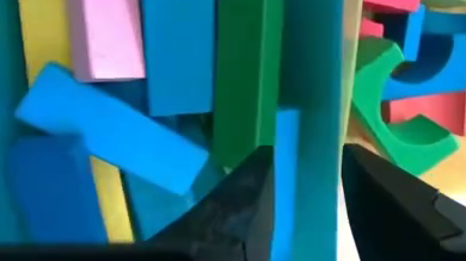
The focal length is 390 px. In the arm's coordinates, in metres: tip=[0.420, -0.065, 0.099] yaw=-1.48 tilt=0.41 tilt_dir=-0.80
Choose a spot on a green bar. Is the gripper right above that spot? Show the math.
Green bar: at (243, 67)
Going straight down, the gripper lands at: (249, 133)
Gap right in the image: about -0.002 m
Gap up in the image: about 0.027 m
Image right, in the arm's axes = (cos(yaw), sin(yaw)) = (cos(-1.48), sin(-1.48)) = (0.091, -0.996)
Image up, in the arm's axes = (-sin(yaw), cos(yaw)) = (0.996, 0.091)
Move = gap right * image right + gap up * image up = -0.002 * (0.091, -0.996) + 0.027 * (0.996, 0.091) = (0.027, 0.004) m
Target = tip + move = (0.420, -0.065) + (0.027, 0.004) = (0.447, -0.061) m
Distance to move = sqrt(0.027^2 + 0.004^2) = 0.027 m
Lined up (within 0.02 m)? 0.027 >= 0.02, so no
